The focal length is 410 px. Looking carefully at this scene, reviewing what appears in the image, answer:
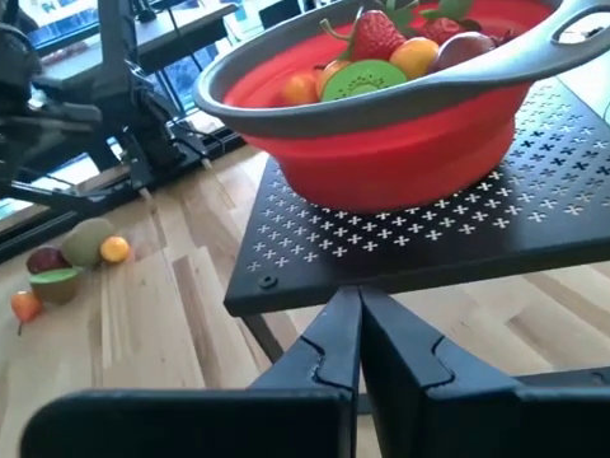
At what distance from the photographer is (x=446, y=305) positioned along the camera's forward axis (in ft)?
1.074

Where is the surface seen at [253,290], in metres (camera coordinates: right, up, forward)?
(-0.026, -0.031, 0.210)

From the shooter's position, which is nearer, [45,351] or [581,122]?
[581,122]

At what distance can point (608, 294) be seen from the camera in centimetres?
28.9

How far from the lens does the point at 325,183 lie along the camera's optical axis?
0.667 ft

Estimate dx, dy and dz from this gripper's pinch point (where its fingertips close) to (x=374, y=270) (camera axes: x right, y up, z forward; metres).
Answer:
(0.017, -0.001, 0.087)

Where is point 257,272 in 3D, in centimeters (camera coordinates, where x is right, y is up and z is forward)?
(-2.5, -2.3, 22.0)

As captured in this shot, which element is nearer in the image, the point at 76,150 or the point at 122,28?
the point at 122,28

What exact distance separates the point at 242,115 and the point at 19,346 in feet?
1.470

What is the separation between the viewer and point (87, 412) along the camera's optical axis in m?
0.035

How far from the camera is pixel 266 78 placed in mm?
279

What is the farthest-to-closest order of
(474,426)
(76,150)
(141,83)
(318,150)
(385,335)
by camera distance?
(76,150) → (141,83) → (318,150) → (385,335) → (474,426)

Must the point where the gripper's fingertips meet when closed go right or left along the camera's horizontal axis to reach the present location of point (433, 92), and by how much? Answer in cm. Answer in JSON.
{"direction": "right", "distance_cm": 2.9}

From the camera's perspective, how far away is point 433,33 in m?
0.245

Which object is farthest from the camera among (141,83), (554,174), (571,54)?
(141,83)

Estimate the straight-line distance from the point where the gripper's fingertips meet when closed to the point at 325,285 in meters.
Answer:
0.090

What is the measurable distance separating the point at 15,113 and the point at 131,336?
0.823ft

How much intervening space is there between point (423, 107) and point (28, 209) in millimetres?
793

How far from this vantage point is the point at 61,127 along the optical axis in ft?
1.509

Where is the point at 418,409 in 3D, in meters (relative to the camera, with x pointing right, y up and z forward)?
(0.017, -0.026, 0.060)

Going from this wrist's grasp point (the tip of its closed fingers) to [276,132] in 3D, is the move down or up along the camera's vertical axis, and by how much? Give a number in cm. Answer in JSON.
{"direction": "up", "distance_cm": 5.8}

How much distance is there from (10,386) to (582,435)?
1.691 feet

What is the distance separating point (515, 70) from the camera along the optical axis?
0.126 m

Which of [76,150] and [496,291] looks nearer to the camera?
[496,291]

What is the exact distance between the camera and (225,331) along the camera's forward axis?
38.5 cm

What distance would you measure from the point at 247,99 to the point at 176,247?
0.306 metres

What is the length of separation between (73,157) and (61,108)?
0.525 m
